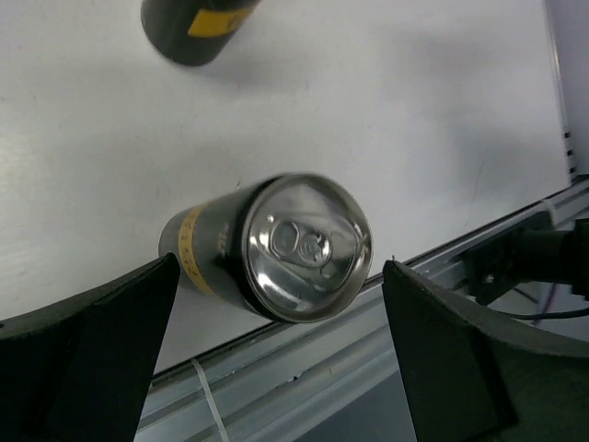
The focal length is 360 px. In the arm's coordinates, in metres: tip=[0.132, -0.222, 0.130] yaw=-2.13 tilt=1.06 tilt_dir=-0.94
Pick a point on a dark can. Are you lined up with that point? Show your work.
Dark can: pixel (279, 248)
Spot straight below the gripper: (278, 266)
Error right in the picture ~ -0.011 m
Error up in the picture ~ 0.007 m
Picture right, in the arm's axes = (cos(yaw), sin(yaw)) = (cos(-2.13), sin(-2.13)) = (-0.531, -0.848)
Picture up, in the arm's axes = (-sin(yaw), cos(yaw)) = (0.848, -0.531)
Move = error right * picture right + error up * picture up = -0.011 * (-0.531, -0.848) + 0.007 * (0.848, -0.531) = (0.012, 0.006) m
New position = tip + move = (0.132, -0.222) + (0.012, 0.006) = (0.144, -0.216) m
Distance to move = sqrt(0.012**2 + 0.006**2) = 0.013 m
Lined up (within 0.02 m)? 0.013 < 0.02, so yes
